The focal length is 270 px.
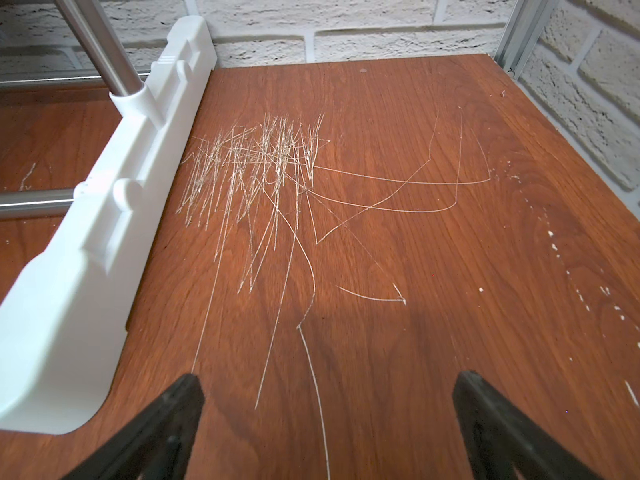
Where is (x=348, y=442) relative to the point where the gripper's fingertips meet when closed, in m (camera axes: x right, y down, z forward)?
(0.009, 0.042, 0.035)

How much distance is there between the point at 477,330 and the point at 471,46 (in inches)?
15.58

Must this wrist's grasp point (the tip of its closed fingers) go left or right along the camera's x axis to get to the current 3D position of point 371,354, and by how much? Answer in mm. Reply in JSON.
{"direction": "right", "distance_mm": 24}

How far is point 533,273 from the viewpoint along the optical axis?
175 millimetres

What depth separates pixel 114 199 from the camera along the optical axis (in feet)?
0.58

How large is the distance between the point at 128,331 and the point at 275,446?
0.353 feet

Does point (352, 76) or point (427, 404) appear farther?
point (352, 76)

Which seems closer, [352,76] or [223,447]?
[223,447]

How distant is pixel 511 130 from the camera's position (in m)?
0.26

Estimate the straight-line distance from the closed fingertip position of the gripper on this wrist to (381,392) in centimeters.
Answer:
6.0

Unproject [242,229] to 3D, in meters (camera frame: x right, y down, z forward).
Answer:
(-0.058, -0.008, 0.204)

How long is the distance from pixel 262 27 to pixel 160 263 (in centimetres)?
31.3

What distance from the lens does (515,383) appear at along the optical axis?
0.461 ft

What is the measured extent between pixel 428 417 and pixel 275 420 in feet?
0.25

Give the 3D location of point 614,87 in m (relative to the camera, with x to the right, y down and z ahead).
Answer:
(0.272, -0.131, 0.235)

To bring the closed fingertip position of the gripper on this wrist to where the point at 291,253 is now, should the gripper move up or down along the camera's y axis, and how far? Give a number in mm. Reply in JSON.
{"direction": "up", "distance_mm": 41}

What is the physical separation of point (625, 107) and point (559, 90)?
73mm

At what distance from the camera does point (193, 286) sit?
181 millimetres

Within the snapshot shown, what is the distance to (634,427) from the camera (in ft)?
0.42

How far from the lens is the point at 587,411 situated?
0.435 ft

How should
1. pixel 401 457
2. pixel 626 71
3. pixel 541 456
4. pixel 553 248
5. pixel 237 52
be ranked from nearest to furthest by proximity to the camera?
pixel 541 456 → pixel 401 457 → pixel 553 248 → pixel 626 71 → pixel 237 52

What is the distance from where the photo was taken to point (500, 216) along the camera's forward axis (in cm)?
20.2

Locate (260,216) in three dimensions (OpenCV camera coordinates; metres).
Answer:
(-0.046, -0.017, 0.210)

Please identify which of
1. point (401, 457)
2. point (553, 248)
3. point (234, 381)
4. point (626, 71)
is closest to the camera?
point (401, 457)

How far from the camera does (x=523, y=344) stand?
0.496 ft

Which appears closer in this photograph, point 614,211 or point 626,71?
point 614,211
